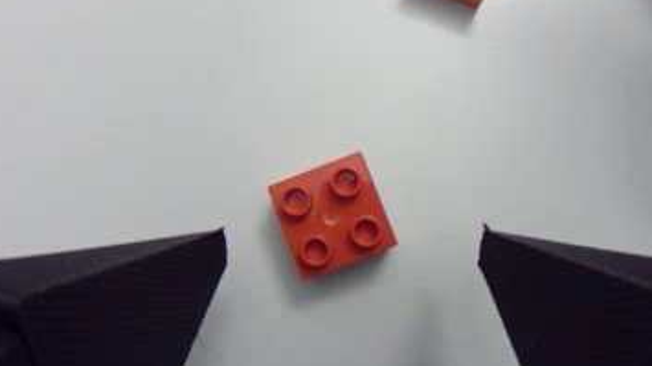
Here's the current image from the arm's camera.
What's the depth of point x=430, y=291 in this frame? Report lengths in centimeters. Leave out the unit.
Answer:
14.0
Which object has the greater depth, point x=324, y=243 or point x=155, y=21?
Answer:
point x=155, y=21
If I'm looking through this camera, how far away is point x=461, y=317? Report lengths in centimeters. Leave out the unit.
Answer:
13.9
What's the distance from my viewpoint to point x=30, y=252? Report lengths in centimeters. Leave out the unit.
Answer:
15.2
